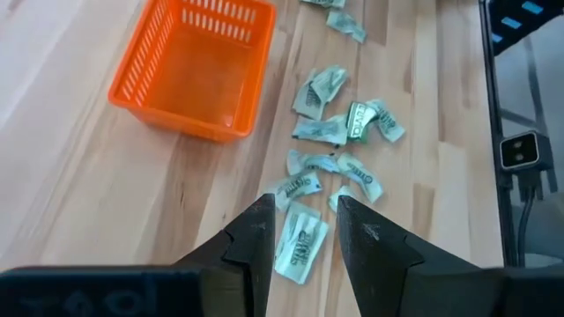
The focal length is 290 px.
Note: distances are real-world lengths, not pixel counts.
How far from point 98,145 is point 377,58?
0.343m

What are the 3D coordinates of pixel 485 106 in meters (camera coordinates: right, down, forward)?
(0.297, -0.081, 0.417)

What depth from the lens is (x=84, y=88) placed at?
26.2 cm

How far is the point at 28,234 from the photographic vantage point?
21.8cm

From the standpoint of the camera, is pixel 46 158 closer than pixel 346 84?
Yes

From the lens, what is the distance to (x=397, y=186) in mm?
329

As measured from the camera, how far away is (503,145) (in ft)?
1.227

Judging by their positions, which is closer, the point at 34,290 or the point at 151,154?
the point at 34,290

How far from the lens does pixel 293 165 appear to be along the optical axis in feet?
0.967

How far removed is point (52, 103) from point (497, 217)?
1.648ft

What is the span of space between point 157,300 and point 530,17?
0.846 meters

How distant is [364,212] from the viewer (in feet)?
0.296

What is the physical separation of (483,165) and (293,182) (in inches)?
10.71

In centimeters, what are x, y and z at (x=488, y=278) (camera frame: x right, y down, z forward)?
(2.8, 1.6, 3.9)

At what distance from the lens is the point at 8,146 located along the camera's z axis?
23.1 cm

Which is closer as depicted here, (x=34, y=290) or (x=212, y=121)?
(x=34, y=290)

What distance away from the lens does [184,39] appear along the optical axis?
306mm

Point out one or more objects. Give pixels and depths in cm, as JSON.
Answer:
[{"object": "table", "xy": [302, 202], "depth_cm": 28.9}]
